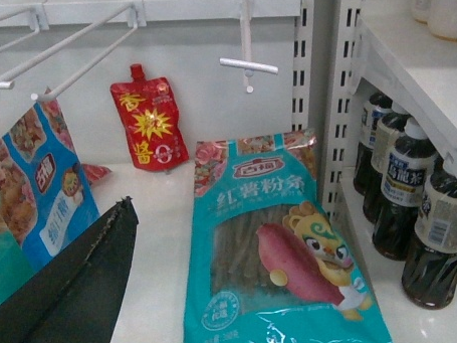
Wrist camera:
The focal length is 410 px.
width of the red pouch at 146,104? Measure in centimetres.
8.9
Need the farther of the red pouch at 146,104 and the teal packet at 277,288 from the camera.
red pouch
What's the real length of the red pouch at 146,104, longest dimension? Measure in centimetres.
17.5
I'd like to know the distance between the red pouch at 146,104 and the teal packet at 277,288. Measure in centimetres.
35.2
